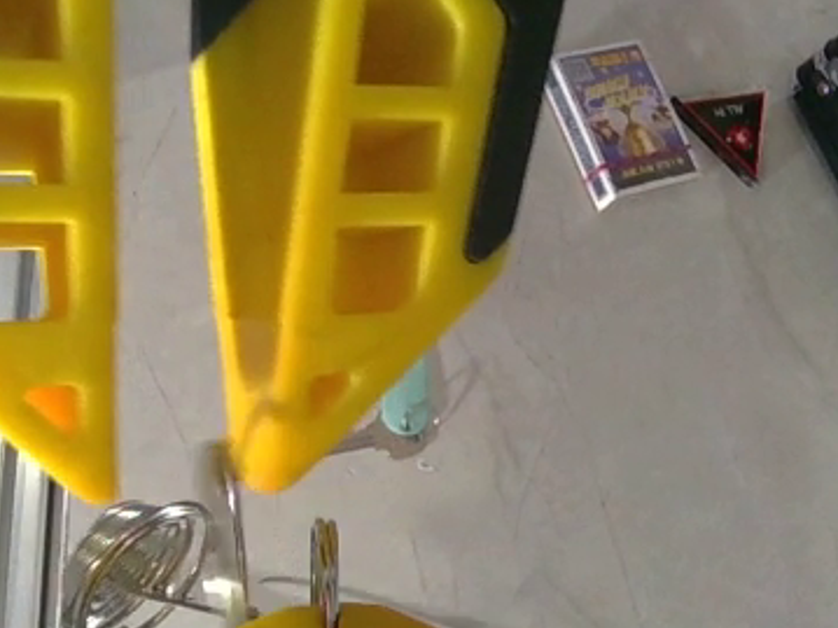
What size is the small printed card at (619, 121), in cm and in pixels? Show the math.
True span ≈ 8.5 cm
Endpoints: (589, 49), (647, 187)
Span in the image = √((647 − 589)² + (187 − 49)²) = 150 px
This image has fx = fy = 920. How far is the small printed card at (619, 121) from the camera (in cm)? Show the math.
Distance = focal length × true span ÷ span in the image = 920 × 8.5 ÷ 150 = 52.1 cm
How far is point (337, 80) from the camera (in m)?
0.092
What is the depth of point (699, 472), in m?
0.461
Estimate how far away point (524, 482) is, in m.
0.441
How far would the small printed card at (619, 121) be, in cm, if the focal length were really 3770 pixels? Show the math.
Distance = focal length × true span ÷ span in the image = 3770 × 8.5 ÷ 150 = 213.6 cm
